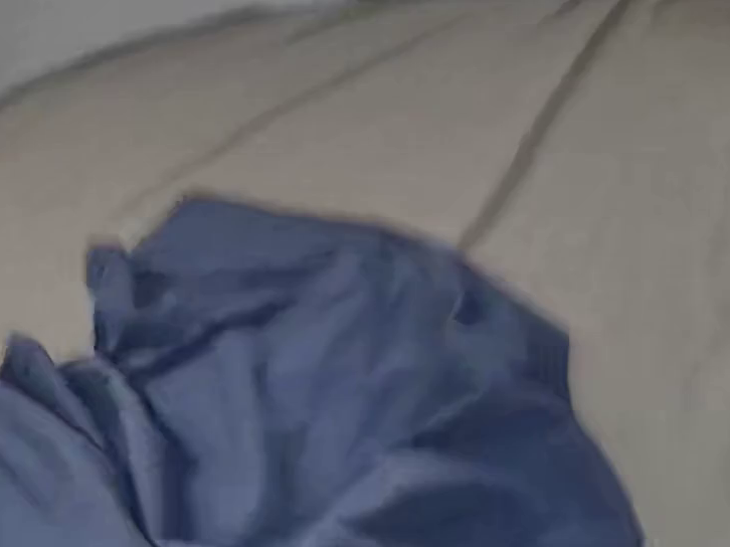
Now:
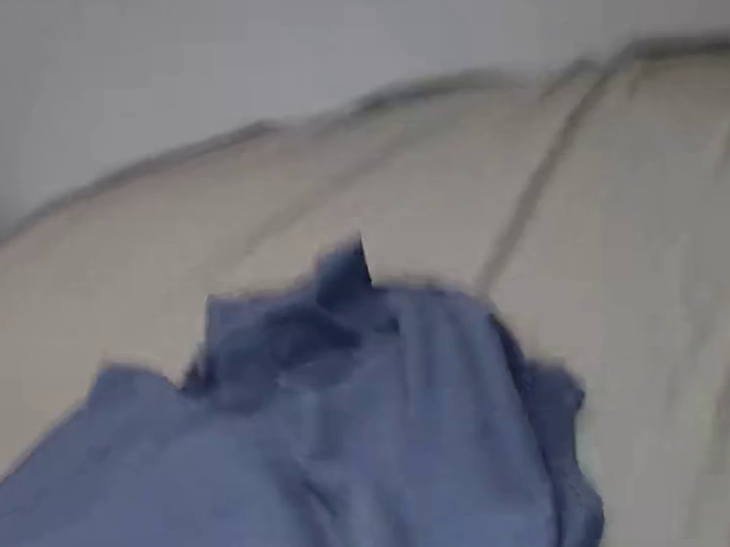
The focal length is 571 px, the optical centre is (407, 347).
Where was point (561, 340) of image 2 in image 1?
[565, 307]
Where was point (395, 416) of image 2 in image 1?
[361, 389]
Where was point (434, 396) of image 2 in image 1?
[409, 369]
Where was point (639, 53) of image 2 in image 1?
out of view
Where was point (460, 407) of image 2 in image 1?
[437, 387]
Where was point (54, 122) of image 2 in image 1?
[30, 2]
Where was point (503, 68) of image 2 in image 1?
out of view
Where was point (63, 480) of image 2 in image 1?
out of view
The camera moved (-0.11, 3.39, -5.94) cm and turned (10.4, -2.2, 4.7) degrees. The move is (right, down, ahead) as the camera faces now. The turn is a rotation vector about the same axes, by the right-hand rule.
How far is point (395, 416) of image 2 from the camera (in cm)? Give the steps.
Same point in image 1: (361, 389)
Lens distortion: small
Corrected for the turn = (361, 389) rotated by (-10.4, 2.2, -4.7) degrees = (390, 498)
Shift in y = 498 - 416 = 82 px
Pixels from centre = 498 - 347 = 151 px
Depth = (focal length · move down - pixels from centre · move ahead) / shift = (571 · 3.39 - 151 · (-5.94)) / 82 = (1935.69 - (-896.94)) / 82 = 2832.63 / 82 = 34.5 cm
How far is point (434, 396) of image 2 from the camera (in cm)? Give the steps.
Same point in image 1: (409, 369)
Lens distortion: small
Corrected for the turn = (409, 369) rotated by (-10.4, 2.2, -4.7) degrees = (437, 474)
Shift in y = 474 - 396 = 78 px
Pixels from centre = 474 - 347 = 127 px
Depth = (focal length · move down - pixels from centre · move ahead) / shift = (571 · 3.39 - 127 · (-5.94)) / 78 = (1935.69 - (-754.38)) / 78 = 2690.07 / 78 = 34.5 cm
